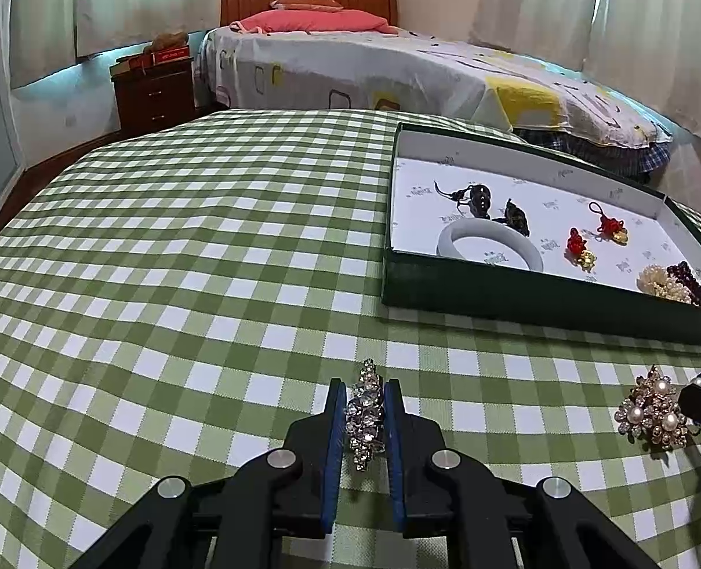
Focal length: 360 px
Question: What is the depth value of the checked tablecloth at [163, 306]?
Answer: About 172 millimetres

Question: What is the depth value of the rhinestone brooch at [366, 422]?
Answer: About 115 millimetres

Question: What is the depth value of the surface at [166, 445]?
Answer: About 117 millimetres

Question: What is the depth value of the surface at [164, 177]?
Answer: About 289 millimetres

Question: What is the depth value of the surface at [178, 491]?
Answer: About 57 millimetres

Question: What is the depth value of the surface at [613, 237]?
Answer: About 252 millimetres

